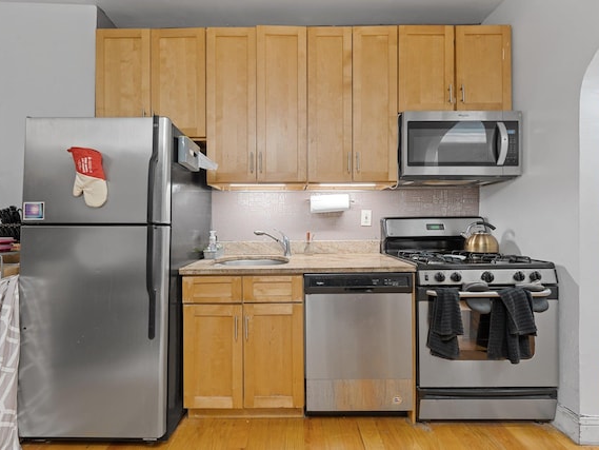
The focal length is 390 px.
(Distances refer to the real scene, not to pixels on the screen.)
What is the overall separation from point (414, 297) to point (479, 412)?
72 centimetres

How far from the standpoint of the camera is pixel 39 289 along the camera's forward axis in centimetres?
192

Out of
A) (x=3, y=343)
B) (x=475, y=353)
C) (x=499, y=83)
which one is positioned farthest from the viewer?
(x=499, y=83)

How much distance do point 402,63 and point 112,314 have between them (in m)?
2.31

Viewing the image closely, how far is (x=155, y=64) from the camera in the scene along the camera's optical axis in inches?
99.7

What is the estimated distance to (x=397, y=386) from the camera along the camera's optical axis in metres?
2.20

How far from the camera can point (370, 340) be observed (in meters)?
2.20

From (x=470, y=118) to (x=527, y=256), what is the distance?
928 millimetres

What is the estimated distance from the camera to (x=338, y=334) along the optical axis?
2.19 meters

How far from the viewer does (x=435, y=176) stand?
100.0 inches

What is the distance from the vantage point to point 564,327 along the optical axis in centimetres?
215

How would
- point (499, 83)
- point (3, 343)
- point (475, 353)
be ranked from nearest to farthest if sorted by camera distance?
point (3, 343), point (475, 353), point (499, 83)

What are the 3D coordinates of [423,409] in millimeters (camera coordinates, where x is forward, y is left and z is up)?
(2191, -691, -1027)

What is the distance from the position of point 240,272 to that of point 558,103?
1.99 meters

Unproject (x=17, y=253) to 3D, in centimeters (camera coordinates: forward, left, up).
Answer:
(209, 155, -16)

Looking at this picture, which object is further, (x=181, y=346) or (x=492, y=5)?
(x=492, y=5)

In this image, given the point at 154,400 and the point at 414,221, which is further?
the point at 414,221

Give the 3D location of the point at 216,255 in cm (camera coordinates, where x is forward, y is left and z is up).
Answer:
(274, 59, -22)

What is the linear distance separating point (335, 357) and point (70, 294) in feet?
4.71

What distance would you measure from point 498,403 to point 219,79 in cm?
255

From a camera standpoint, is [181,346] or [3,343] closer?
[3,343]

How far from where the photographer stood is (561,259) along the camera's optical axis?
7.09ft

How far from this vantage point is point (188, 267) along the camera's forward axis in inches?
87.4
